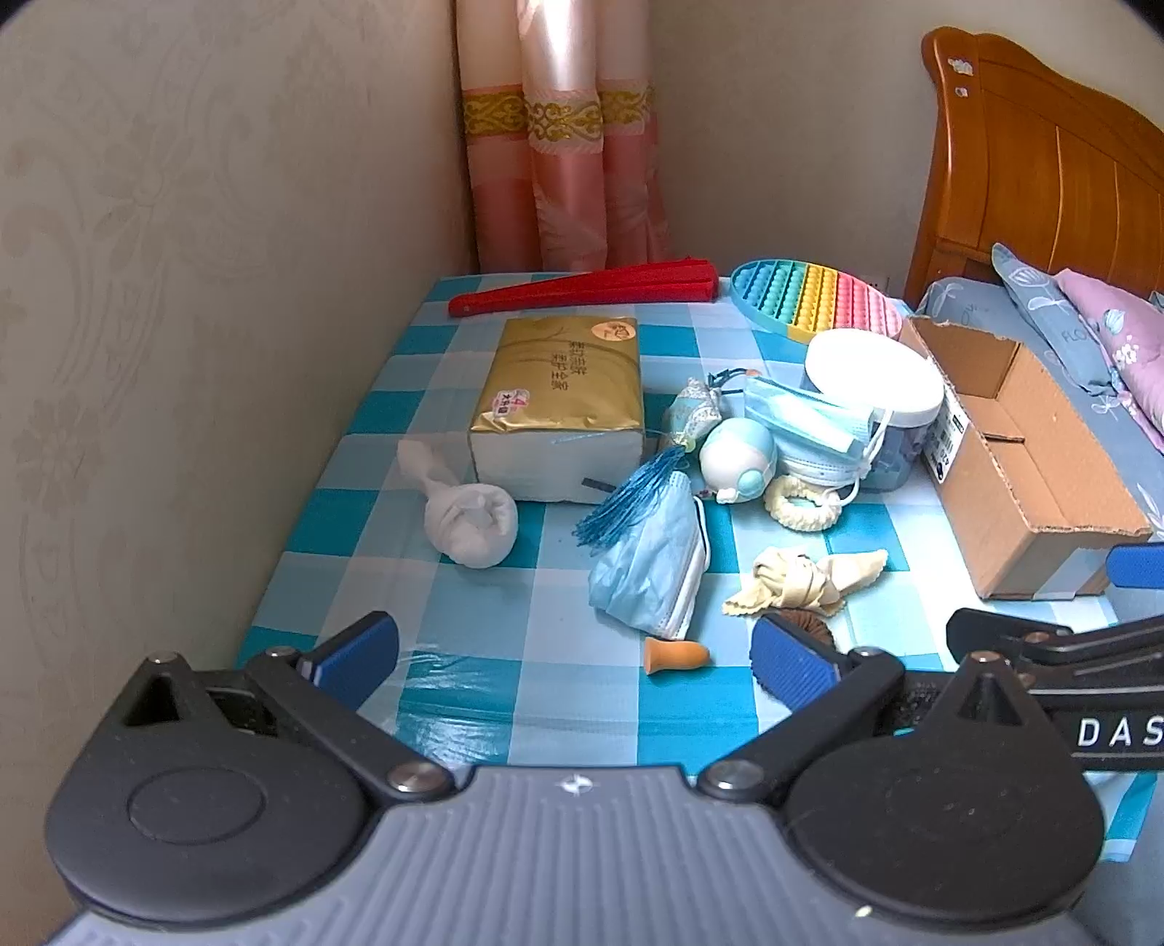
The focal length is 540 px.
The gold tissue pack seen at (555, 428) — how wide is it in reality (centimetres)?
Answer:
Maybe 9 cm.
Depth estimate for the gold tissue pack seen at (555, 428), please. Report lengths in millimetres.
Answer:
Somewhere near 288 mm.
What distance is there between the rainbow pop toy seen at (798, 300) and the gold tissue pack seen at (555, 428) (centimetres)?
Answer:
Best guess: 37 cm.
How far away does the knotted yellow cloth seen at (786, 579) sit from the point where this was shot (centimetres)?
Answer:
The knotted yellow cloth seen at (786, 579) sits about 26 cm away.
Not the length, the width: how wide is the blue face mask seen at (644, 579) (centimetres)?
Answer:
About 5 cm, judging by the image.
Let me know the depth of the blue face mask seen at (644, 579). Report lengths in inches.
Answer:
I'd estimate 10 in.
